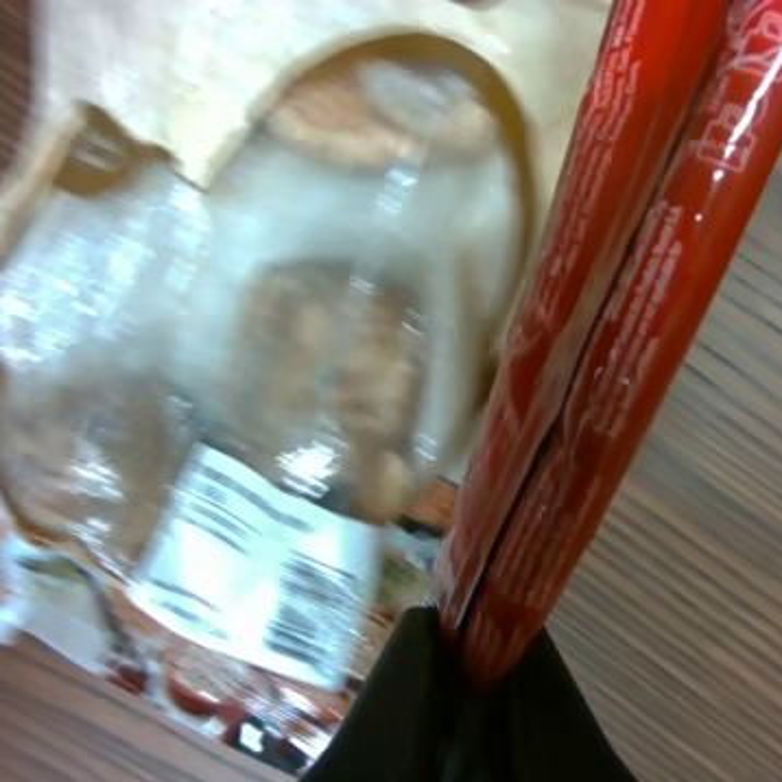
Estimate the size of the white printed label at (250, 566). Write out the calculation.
Actual size ≈ 5.0 cm
Endpoints: (162, 525), (360, 617)
Size in the image = √((360 - 162)² + (617 - 525)²) = 218 px
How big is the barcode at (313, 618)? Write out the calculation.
Actual size ≈ 2.2 cm
Endpoints: (300, 661), (329, 567)
Size in the image = √((329 - 300)² + (661 - 567)²) = 98 px
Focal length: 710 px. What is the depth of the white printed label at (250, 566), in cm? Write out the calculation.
Distance from the camera = focal length · actual size / size in the image = 710 · 5.0 / 218 = 16.3 cm
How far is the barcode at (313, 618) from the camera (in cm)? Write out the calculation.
Distance from the camera = focal length · actual size / size in the image = 710 · 2.2 / 98 = 15.9 cm
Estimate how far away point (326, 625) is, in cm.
15.6
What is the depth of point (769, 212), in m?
0.156
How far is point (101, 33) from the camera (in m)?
0.161
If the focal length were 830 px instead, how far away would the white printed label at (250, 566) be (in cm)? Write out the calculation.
Distance from the camera = focal length · actual size / size in the image = 830 · 5.0 / 218 = 19.0 cm
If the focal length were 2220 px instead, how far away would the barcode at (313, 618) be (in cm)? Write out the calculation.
Distance from the camera = focal length · actual size / size in the image = 2220 · 2.2 / 98 = 49.8 cm
